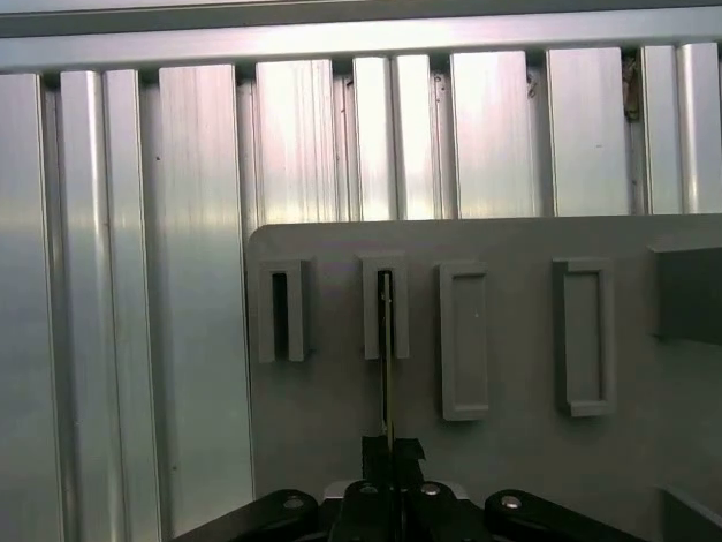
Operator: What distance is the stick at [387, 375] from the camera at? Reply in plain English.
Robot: The photo places the stick at [387, 375] at a depth of 16.3 centimeters.
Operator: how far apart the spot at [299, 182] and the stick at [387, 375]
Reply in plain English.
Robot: The distance from the spot at [299, 182] to the stick at [387, 375] is 8.4 centimeters.
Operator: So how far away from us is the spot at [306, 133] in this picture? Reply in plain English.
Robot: Along the camera's viewing axis, the spot at [306, 133] is 18.6 centimeters out.
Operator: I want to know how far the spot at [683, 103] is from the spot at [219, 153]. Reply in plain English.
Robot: The Euclidean distance from the spot at [683, 103] to the spot at [219, 153] measures 19.2 centimeters.
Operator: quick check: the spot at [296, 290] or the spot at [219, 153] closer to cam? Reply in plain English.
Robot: Of the spot at [219, 153] and the spot at [296, 290], the one nearer the lens is the spot at [296, 290].
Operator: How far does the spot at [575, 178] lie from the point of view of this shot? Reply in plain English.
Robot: The range from the camera to the spot at [575, 178] is 18.7 centimeters.
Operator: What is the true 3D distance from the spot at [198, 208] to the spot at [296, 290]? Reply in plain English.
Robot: A straight line from the spot at [198, 208] to the spot at [296, 290] would be 6.2 centimeters long.
